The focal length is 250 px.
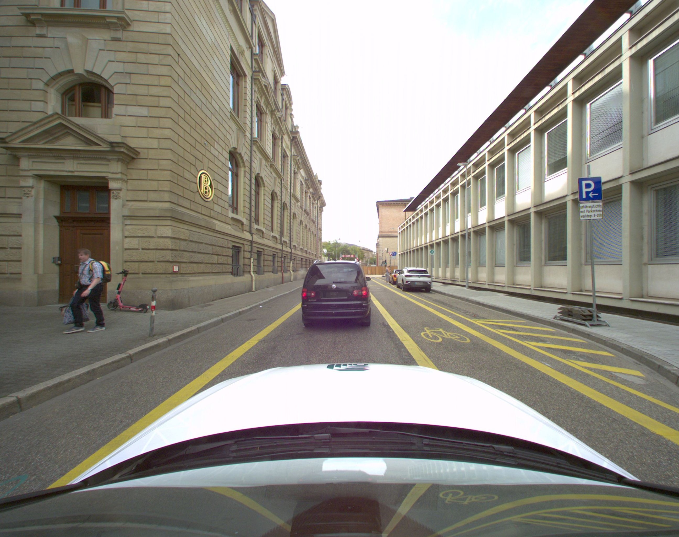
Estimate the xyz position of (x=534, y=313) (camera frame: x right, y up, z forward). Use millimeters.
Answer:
(6086, -1481, 8131)

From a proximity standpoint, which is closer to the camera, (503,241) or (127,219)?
(127,219)

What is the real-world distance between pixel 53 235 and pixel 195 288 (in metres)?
4.52

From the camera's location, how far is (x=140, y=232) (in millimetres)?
8192

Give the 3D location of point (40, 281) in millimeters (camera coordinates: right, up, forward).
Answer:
(-9526, -459, 7963)

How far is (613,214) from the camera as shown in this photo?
27.6ft

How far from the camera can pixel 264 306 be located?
35.7 ft

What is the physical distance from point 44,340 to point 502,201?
60.2 feet

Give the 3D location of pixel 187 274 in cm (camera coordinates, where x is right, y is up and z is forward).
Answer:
(-572, -27, 930)

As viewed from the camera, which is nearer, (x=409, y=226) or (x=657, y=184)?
(x=657, y=184)

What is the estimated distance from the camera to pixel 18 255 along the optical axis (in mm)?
7930

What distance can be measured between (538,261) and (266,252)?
15.8 metres

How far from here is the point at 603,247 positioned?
28.5 ft

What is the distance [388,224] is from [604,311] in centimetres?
5767

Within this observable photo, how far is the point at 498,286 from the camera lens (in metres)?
14.4

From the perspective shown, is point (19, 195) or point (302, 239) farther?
point (302, 239)

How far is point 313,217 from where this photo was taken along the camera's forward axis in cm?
4324

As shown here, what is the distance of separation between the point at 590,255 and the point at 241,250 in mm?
15535

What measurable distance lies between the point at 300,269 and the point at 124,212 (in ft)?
76.6

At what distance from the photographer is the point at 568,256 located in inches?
382

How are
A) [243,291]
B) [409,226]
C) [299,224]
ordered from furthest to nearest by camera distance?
1. [409,226]
2. [299,224]
3. [243,291]

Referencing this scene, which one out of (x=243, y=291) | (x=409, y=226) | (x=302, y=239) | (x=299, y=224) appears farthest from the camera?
(x=409, y=226)

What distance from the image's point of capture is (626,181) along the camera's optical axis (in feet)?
25.1
